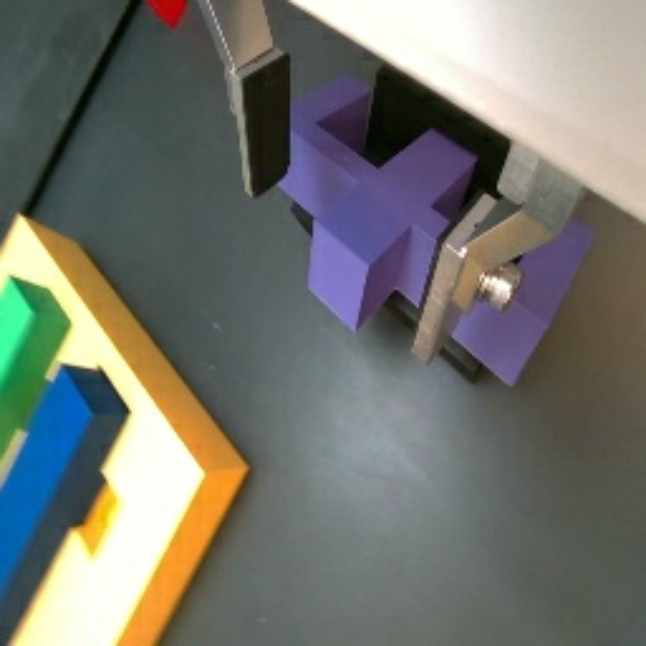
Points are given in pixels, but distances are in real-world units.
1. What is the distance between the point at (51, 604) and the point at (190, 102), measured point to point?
29.3 centimetres
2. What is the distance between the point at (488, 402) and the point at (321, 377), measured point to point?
10.1 centimetres
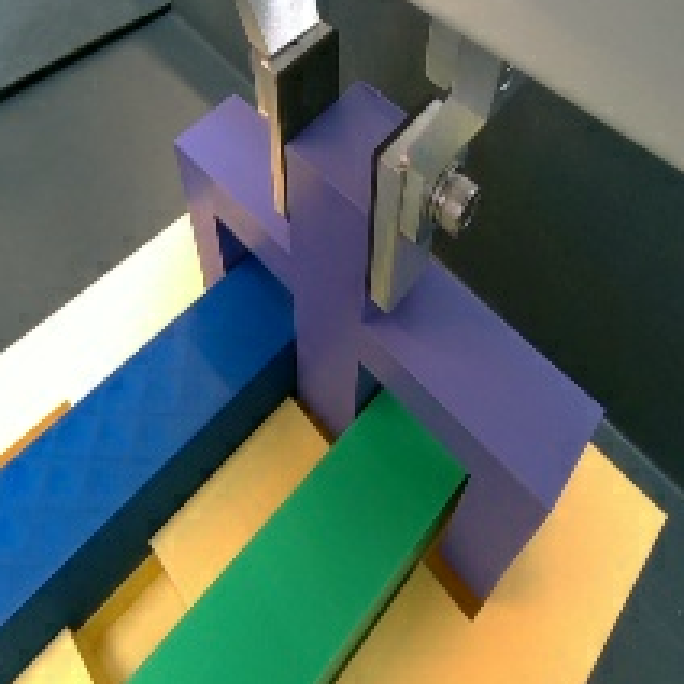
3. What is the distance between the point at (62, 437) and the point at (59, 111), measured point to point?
28.3 centimetres
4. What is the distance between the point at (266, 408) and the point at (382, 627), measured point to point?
7.6 centimetres
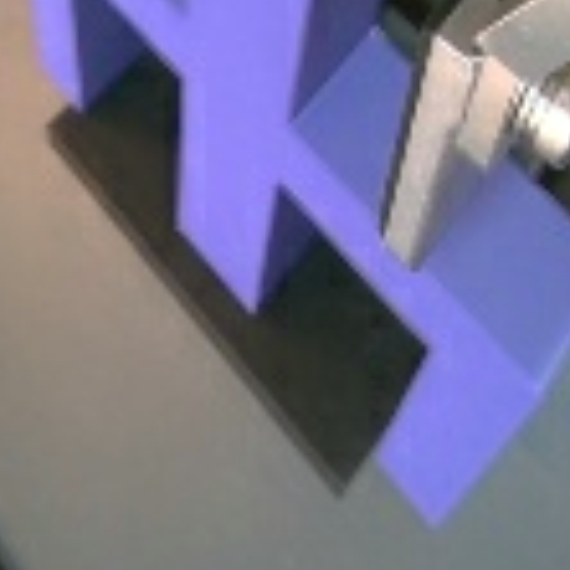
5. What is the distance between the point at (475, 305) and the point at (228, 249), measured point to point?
7.7 centimetres
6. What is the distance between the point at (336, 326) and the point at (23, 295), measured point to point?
13.7 centimetres
